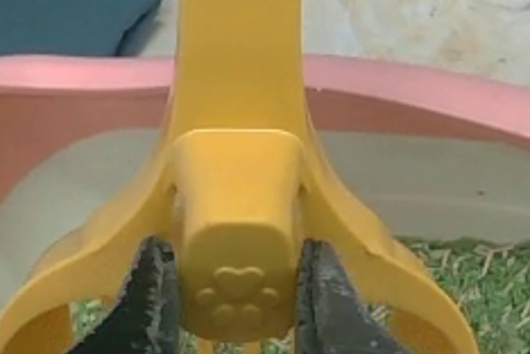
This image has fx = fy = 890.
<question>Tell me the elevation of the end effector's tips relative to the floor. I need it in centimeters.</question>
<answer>The tool tip's height over the floor is 19.8cm.</answer>
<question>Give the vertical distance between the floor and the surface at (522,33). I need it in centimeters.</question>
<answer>Relative to the floor, the height of the surface at (522,33) is 0.0cm.</answer>
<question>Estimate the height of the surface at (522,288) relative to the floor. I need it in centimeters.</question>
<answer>Relative to the floor, the height of the surface at (522,288) is 1.7cm.</answer>
